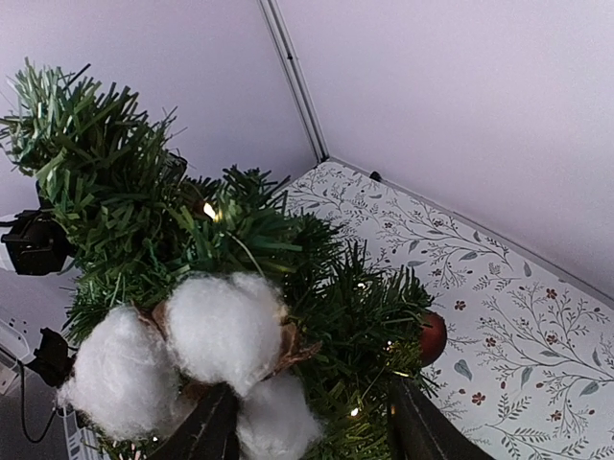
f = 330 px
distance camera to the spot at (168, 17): 52.3 centimeters.
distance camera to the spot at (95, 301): 14.9 centimeters.
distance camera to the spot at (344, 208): 66.6 centimeters.
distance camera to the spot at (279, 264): 11.9 centimeters.
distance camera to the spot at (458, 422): 31.6 centimeters.
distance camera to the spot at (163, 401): 8.6 centimeters.
